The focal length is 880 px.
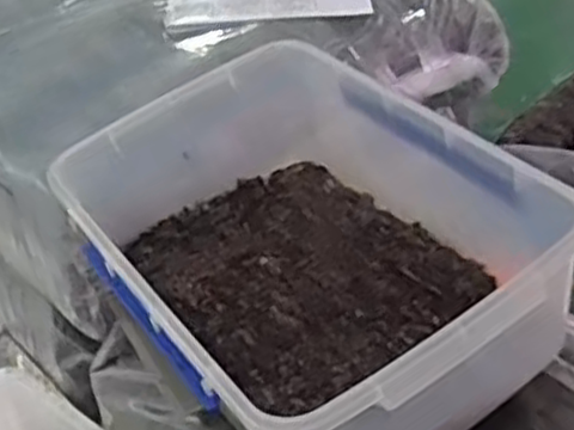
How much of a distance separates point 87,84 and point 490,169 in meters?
0.536

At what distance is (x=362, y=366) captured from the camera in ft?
2.248

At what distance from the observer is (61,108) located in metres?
1.002

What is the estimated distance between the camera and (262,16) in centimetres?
114.7

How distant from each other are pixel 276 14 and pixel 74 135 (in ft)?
1.101

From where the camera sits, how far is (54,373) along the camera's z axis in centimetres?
105.7

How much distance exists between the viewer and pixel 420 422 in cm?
63.1

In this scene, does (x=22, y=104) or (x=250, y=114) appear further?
(x=22, y=104)

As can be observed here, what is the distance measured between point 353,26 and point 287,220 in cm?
36.3

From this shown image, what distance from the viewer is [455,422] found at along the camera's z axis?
2.096 ft

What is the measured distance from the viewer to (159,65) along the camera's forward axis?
105.6cm

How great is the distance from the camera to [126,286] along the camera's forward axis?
26.58 inches

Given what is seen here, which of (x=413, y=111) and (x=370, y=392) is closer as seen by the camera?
(x=370, y=392)

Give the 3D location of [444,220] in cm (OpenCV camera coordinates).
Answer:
(14.8, 0.5, 82.7)

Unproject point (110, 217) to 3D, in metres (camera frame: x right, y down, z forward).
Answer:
(-0.175, 0.003, 0.865)

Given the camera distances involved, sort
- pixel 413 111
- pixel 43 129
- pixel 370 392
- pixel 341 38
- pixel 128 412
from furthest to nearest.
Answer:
pixel 341 38 > pixel 43 129 > pixel 128 412 > pixel 413 111 > pixel 370 392

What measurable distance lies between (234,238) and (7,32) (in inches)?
21.23

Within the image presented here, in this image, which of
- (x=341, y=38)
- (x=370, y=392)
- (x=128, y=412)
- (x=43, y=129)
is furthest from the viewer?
(x=341, y=38)

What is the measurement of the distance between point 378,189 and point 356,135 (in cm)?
6.0

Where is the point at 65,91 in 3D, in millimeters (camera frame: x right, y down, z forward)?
(-262, -146, 1035)

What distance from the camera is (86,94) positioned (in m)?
1.018

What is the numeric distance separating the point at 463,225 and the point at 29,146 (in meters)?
0.473

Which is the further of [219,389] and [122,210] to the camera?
[122,210]
